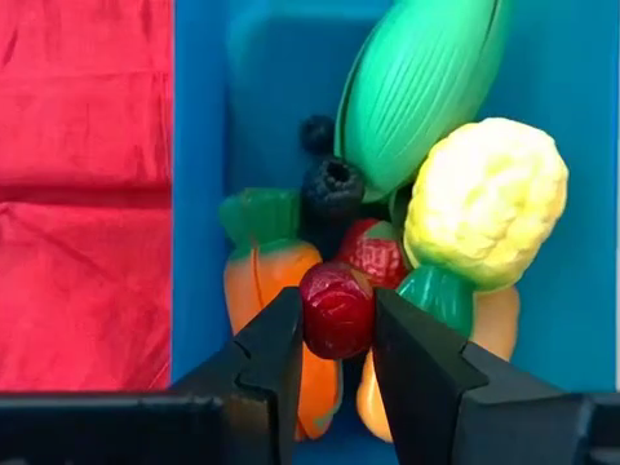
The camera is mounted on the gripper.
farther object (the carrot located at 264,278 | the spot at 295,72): the spot at 295,72
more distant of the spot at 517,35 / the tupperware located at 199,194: the spot at 517,35
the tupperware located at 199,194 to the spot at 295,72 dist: 0.08 meters
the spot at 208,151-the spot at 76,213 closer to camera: the spot at 208,151
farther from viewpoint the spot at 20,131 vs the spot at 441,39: the spot at 20,131
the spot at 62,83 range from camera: 0.17 meters
